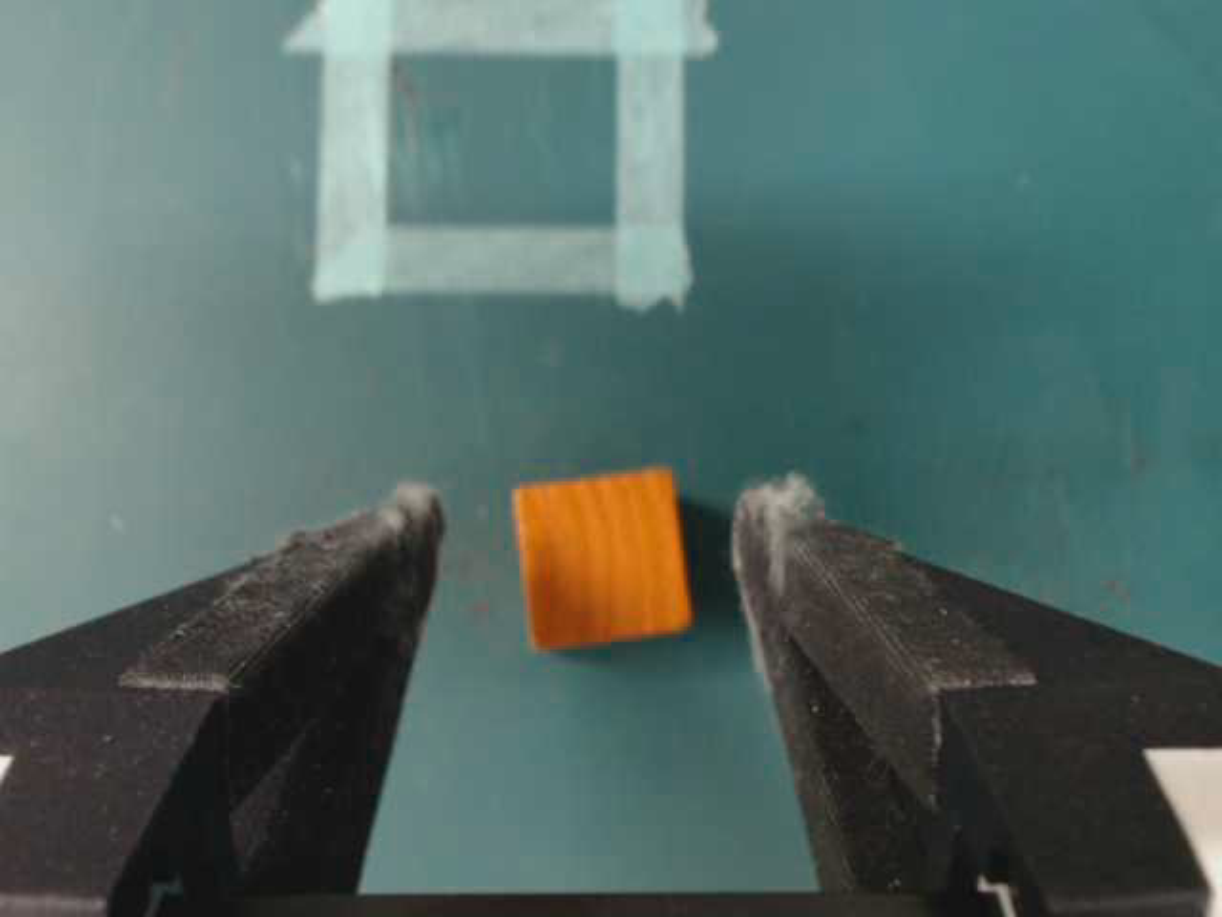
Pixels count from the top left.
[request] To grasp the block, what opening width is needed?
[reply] 2.4 centimetres
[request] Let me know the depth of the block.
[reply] 18.5 centimetres
